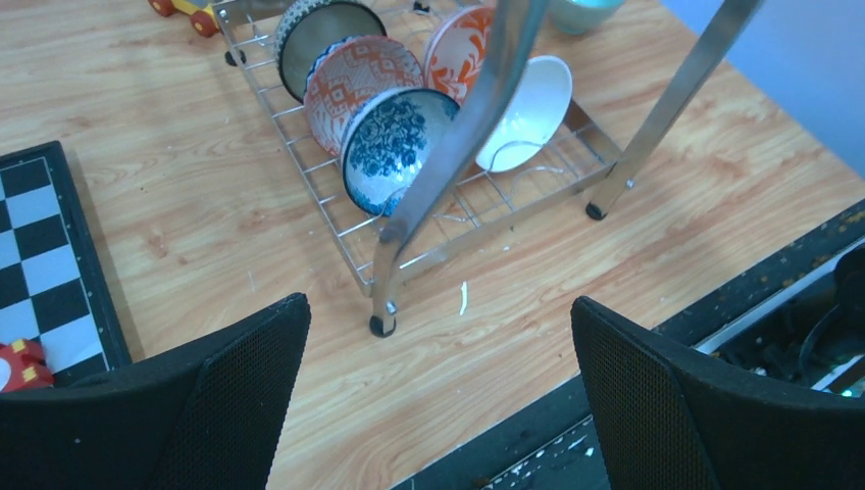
<question>Is the orange-and-white patterned bowl at x=370, y=65 positioned less than 10cm from the arm's fingertips?</question>
<answer>no</answer>
<question>Forward distance along the gripper's axis, fingertips to the blue-and-white patterned bowl at x=398, y=125?</question>
<answer>25.9cm</answer>
<question>Is the blue-and-white patterned bowl at x=398, y=125 left or right of the robot hand?</question>
<answer>left</answer>
